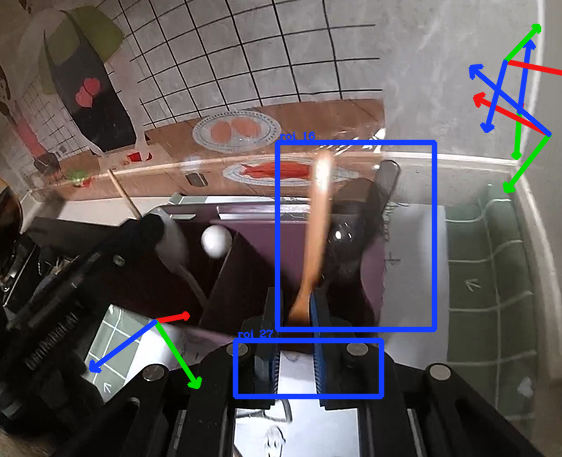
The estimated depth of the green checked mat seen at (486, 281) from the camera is 19.0 cm.
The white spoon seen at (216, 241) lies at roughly 17.5 cm from the camera.
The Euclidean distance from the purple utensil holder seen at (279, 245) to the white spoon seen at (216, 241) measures 4.1 cm.
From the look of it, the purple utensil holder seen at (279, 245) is 18.1 cm from the camera.
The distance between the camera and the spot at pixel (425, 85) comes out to 18.7 cm.
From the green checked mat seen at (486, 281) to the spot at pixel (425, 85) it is 18.1 cm.
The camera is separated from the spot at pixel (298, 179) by 30.5 cm.
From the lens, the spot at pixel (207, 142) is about 31.9 cm away.
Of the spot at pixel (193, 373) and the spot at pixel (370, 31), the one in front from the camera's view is the spot at pixel (193, 373).
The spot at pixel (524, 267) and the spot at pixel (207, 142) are 36.0 cm apart.
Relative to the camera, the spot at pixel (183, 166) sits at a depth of 35.6 cm.
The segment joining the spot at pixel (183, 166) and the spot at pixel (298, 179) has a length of 16.6 cm.
